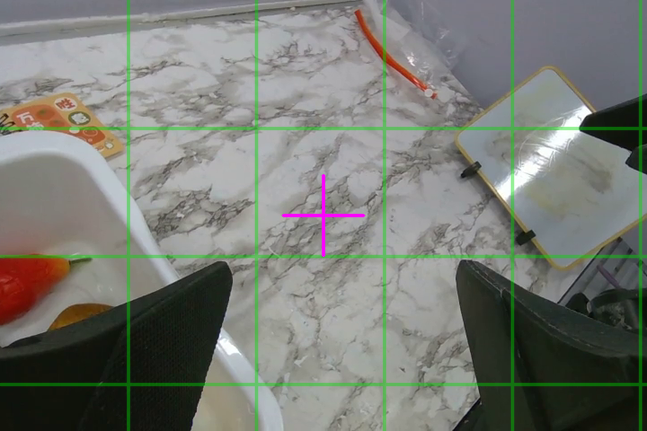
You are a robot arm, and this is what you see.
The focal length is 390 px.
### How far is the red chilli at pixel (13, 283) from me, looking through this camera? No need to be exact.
approx. 32 cm

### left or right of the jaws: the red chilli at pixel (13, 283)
left

